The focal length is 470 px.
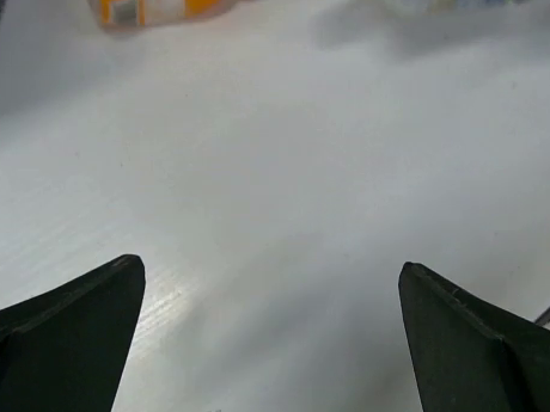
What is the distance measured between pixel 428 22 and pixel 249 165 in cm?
17.8

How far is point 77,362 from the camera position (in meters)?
0.106

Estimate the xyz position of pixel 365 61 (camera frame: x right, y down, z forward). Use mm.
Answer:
(65, -103, 336)

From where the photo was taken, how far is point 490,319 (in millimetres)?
93

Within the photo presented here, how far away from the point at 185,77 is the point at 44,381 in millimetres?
255

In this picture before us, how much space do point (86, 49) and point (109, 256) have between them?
0.139 m

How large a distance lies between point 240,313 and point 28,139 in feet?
0.559

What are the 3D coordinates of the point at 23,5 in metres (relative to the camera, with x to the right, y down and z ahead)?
(-0.166, -0.132, 0.315)

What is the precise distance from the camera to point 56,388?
0.317 ft

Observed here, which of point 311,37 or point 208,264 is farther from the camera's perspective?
point 311,37

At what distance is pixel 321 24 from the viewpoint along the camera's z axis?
33.9 cm

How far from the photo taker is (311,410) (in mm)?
276

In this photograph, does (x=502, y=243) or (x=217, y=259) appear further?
(x=502, y=243)

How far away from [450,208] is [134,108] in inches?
8.68

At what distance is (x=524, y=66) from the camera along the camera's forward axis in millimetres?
352

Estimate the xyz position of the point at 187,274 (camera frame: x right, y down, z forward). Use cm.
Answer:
(-5.3, 4.2, 28.7)

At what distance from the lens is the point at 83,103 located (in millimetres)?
304

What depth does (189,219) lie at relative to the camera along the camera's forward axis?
0.968 ft

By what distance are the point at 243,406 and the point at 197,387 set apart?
0.029 metres

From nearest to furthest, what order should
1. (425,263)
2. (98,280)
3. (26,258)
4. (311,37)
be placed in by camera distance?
(98,280) < (26,258) < (425,263) < (311,37)

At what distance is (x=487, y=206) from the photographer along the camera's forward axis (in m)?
0.321

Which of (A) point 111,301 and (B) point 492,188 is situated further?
(B) point 492,188

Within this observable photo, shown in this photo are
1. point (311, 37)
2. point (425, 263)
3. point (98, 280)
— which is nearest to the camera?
point (98, 280)
